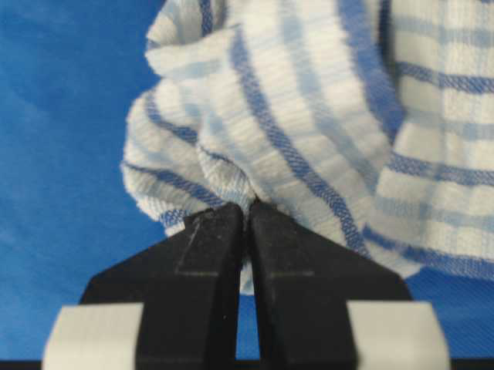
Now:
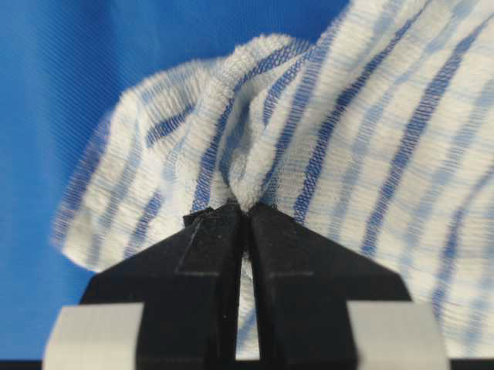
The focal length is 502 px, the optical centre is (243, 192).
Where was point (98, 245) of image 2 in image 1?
out of view
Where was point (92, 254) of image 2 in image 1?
out of view
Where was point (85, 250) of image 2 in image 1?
out of view
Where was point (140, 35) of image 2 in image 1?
out of view
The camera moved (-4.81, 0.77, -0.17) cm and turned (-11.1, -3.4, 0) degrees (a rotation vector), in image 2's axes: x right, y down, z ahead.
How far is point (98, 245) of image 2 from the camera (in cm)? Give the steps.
In image 1: out of view, so can't triangulate
Depth ≈ 18.6 cm
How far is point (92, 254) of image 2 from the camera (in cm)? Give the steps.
In image 1: out of view, so can't triangulate
Depth ≈ 18.6 cm
